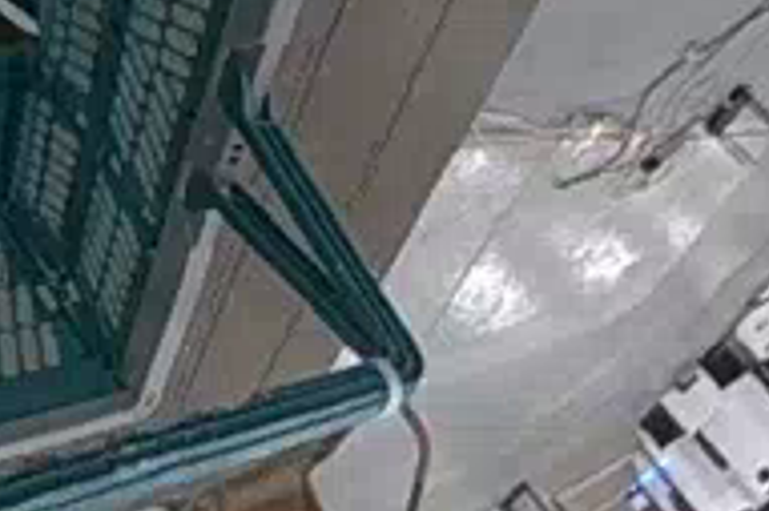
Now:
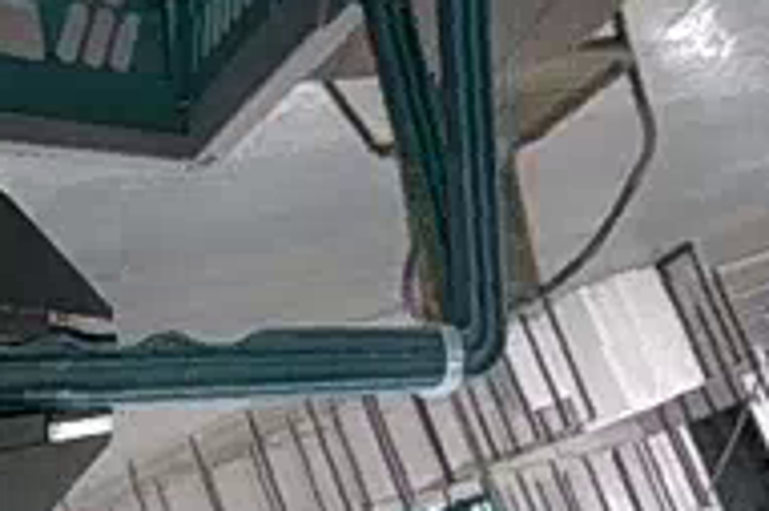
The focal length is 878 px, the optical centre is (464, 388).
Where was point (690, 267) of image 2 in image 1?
[531, 503]
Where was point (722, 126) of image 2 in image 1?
[518, 379]
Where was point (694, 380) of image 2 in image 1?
out of view
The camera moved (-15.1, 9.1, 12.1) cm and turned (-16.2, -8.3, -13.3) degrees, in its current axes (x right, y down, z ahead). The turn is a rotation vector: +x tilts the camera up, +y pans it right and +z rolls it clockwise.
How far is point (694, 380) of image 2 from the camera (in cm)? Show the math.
Match in image 1: out of view, so can't triangulate
Depth: about 573.1 cm
